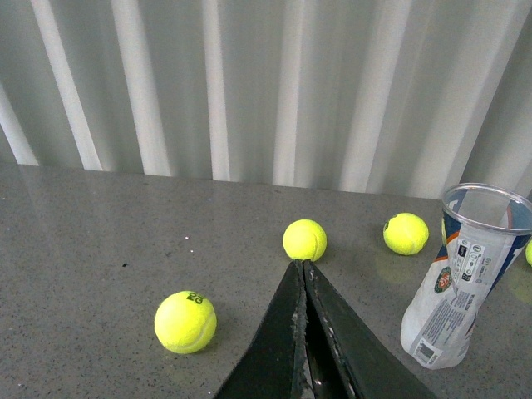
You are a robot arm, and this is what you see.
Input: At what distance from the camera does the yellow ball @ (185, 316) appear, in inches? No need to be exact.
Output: 14 in
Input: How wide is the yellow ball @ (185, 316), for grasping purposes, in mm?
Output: 66 mm
